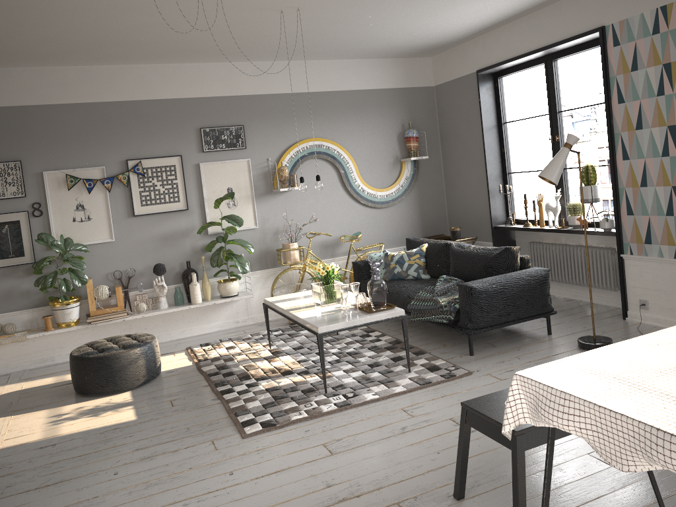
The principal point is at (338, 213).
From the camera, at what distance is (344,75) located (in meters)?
7.18

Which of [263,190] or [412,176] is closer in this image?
[263,190]

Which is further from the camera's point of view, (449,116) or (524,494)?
(449,116)

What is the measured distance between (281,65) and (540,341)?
417cm

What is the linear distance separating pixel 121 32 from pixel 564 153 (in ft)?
12.5

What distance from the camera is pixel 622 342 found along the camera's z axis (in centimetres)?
230

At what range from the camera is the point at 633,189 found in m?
5.08

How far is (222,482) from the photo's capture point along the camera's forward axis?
3.13 m

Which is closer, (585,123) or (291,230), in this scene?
(291,230)

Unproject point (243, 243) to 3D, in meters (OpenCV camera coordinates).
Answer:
(-1.05, 0.33, 6.46)

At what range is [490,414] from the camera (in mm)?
2544

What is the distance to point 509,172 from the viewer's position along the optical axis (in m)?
6.86

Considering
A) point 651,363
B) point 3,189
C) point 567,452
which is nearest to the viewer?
point 651,363

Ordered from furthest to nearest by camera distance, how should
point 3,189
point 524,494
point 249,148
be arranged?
point 249,148 > point 3,189 > point 524,494

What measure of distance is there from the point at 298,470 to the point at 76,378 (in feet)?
8.28

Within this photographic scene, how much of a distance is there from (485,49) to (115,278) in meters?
4.80

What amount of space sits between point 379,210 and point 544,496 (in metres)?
5.39

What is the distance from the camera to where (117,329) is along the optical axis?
6.19 meters

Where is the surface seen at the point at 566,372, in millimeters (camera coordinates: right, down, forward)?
(803, 559, 2052)

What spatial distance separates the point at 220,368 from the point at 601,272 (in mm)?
3778

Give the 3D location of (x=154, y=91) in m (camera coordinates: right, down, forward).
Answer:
(-1.98, -1.32, 6.32)

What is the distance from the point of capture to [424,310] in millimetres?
5132

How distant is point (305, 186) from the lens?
16.2ft
